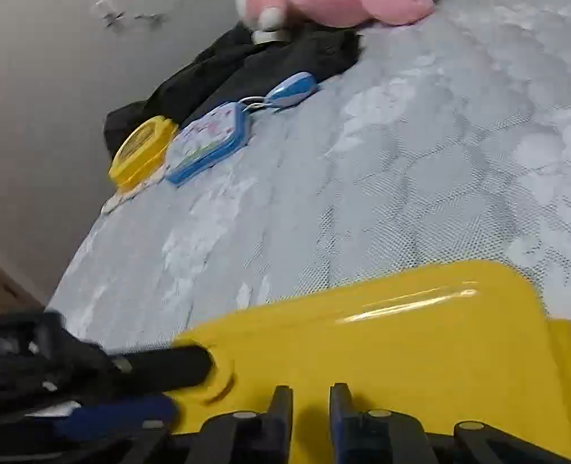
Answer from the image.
[request] How far does the spot at [310, 379] lie from the point of view of this shot in centimetres?
[reply] 17.1 cm
[request] Q: distance between the spot at [570, 296] and the spot at [310, 379] in centimetres?
[reply] 15.6 cm
[request] I wonder if the spot at [570, 296] is further away from the camera than the spot at [365, 349].
[reply] yes
[request] the depth at the spot at [209, 386] in centimetres?
[reply] 18.9 cm
